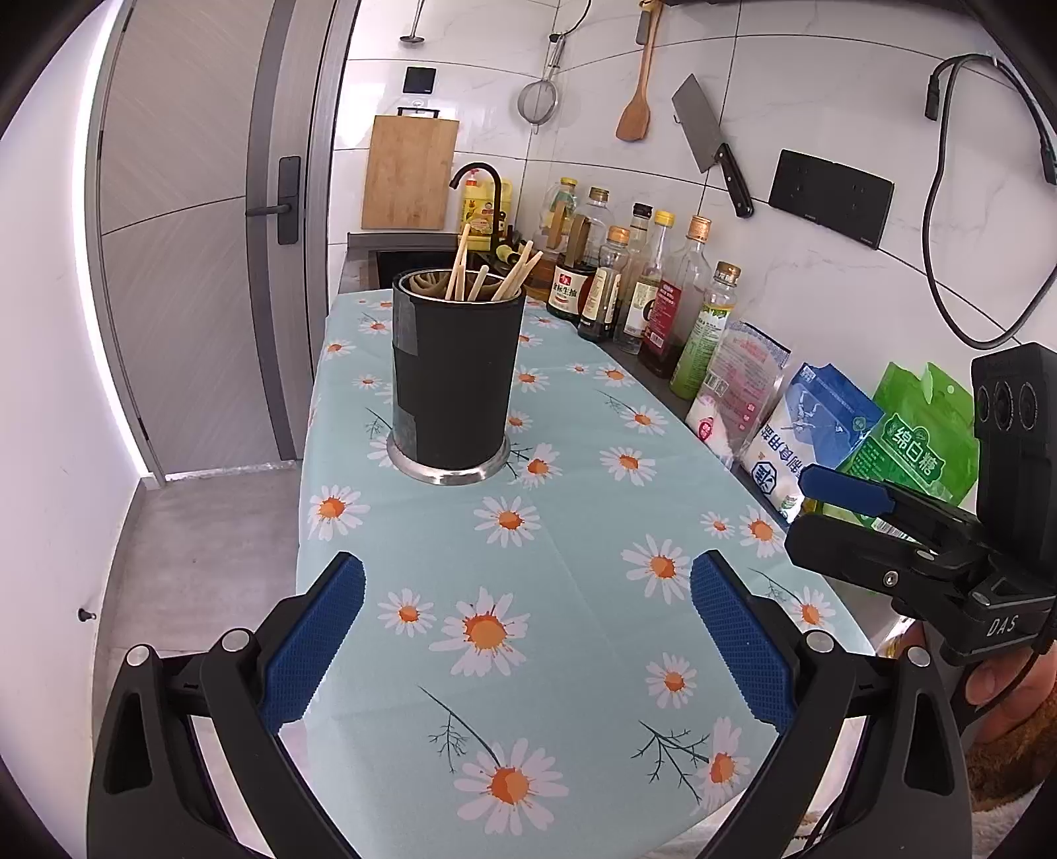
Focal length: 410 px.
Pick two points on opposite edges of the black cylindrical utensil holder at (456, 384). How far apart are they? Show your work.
True size ≈ 9.8 cm
Edge pixels: (394, 375), (511, 379)
Size in the image = √((511 − 394)² + (379 − 375)²) = 117 px
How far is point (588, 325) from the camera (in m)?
0.673
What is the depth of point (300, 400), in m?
1.345
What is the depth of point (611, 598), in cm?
28.8
